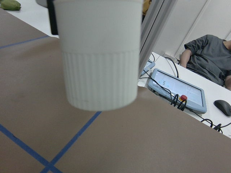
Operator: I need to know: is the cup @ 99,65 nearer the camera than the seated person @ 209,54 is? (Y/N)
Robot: Y
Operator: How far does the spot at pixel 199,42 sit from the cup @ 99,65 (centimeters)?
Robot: 181.2 centimeters
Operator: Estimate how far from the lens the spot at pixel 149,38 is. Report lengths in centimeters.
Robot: 50.4 centimeters
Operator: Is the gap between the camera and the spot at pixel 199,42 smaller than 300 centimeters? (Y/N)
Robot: Y
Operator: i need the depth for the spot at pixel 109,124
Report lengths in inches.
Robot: 17.2 inches
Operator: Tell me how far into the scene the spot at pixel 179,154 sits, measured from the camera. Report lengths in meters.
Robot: 0.432 meters
